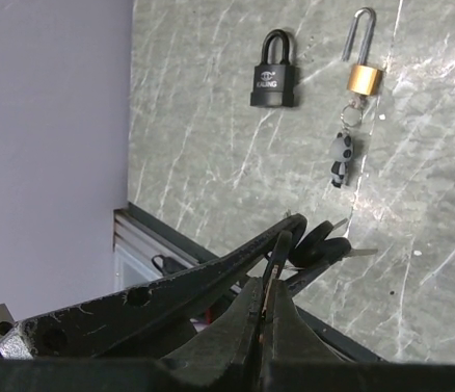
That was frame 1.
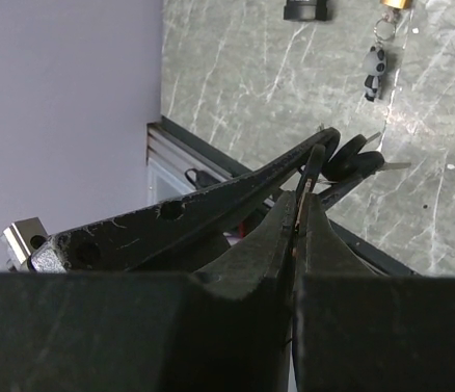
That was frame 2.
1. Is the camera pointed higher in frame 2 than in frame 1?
no
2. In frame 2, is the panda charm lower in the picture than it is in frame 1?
no
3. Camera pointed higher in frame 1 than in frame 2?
yes
